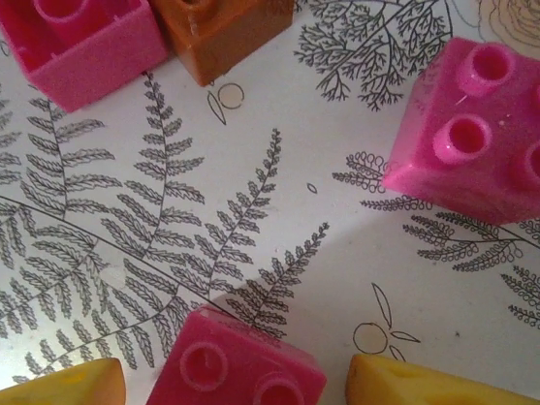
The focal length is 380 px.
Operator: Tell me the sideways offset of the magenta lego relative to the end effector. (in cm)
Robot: 0.2 cm left.
